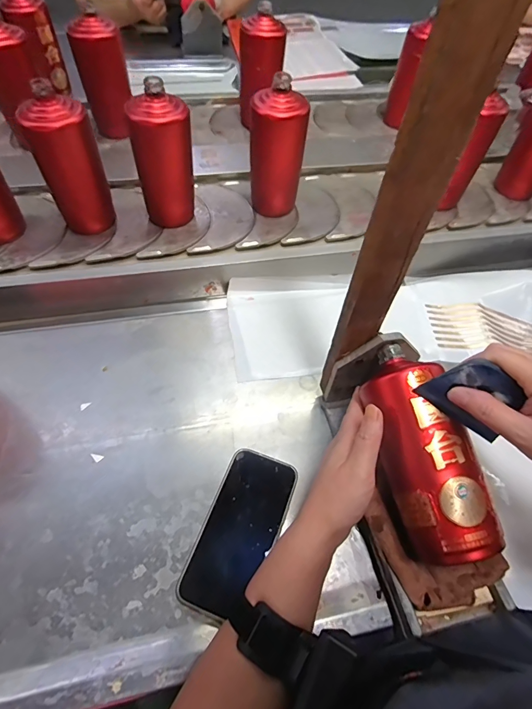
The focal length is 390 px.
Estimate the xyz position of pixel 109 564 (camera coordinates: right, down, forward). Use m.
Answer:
(-0.153, 0.206, 0.378)

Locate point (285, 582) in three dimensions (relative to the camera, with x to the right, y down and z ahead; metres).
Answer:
(0.015, 0.181, 0.308)

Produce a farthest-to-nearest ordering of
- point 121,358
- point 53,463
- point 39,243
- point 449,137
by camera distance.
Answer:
point 39,243
point 121,358
point 53,463
point 449,137

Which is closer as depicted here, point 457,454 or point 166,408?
point 457,454

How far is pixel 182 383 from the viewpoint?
1.645ft

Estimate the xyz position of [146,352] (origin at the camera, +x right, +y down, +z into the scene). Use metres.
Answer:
(-0.163, -0.002, 0.527)

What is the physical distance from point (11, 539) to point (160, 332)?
289mm

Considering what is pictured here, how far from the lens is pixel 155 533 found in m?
0.396

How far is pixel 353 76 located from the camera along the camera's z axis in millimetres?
969

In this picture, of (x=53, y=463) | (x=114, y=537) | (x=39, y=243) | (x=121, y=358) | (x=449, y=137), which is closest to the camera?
(x=449, y=137)

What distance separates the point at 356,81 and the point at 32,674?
1.206 meters

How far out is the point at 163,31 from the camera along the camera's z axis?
107.0 centimetres

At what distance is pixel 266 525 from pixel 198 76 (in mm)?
1023

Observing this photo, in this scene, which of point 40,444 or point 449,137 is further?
point 40,444

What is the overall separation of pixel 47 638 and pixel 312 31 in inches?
57.48

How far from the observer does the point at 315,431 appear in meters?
0.471

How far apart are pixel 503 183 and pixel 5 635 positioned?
95.8 centimetres

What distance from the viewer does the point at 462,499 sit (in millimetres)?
320

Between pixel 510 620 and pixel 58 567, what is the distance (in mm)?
471

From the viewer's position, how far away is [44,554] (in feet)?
1.248

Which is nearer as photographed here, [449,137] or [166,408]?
[449,137]

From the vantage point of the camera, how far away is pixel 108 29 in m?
0.631

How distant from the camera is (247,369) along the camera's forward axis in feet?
1.692
